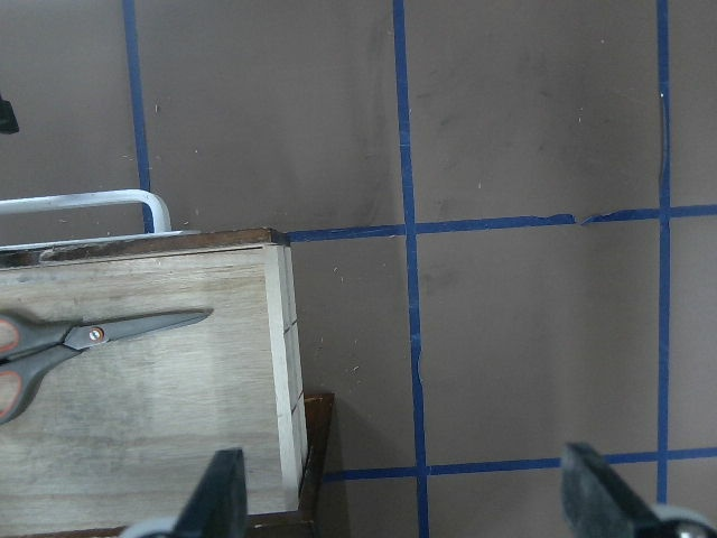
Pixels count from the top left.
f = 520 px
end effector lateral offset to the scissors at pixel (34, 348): 245 mm to the left
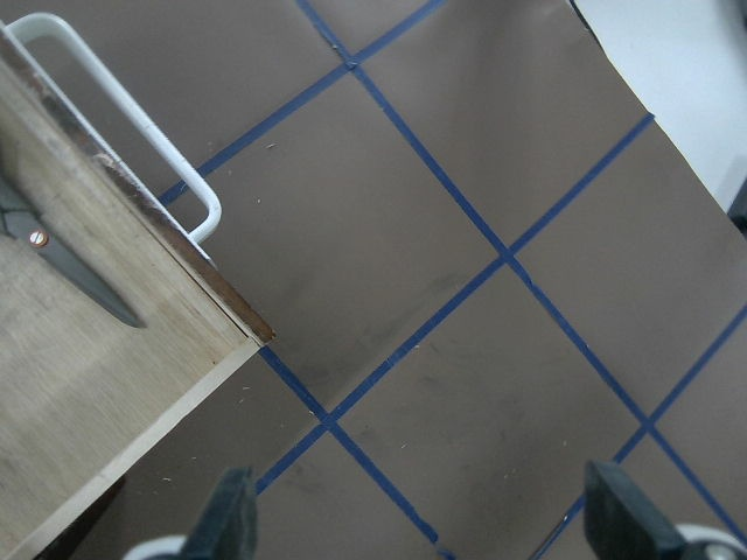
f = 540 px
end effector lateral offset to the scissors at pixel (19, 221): 232 mm to the left
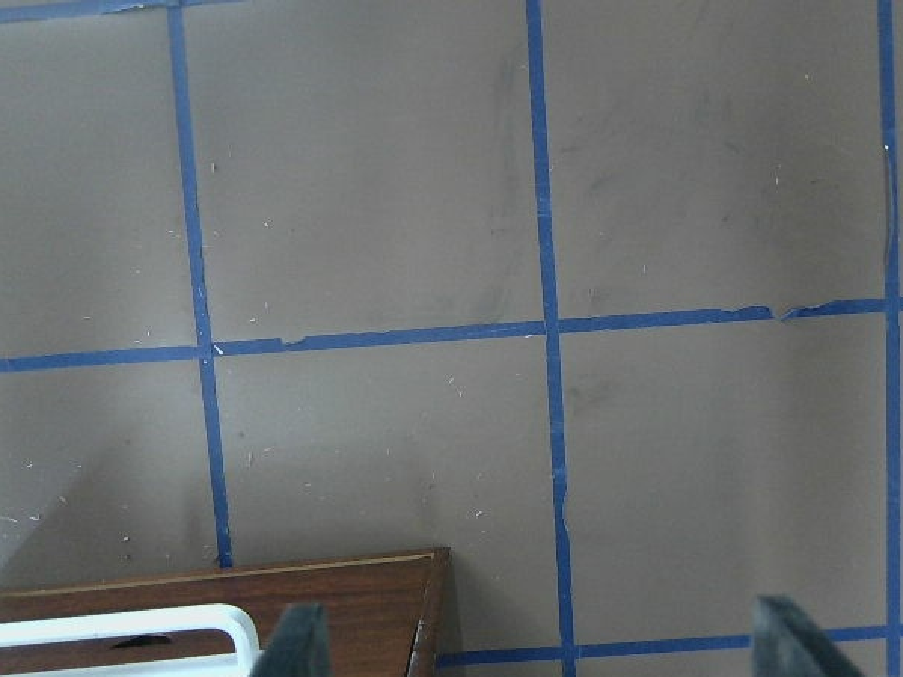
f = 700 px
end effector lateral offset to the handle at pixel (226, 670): 149 mm to the left
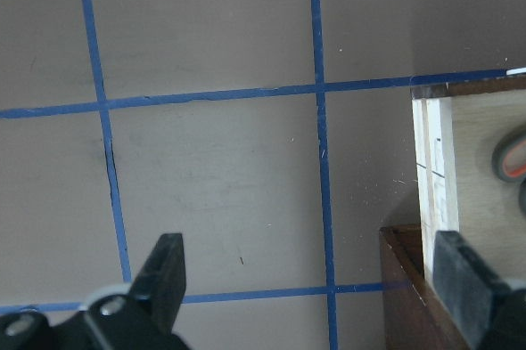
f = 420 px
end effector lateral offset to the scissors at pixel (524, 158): 184 mm to the right
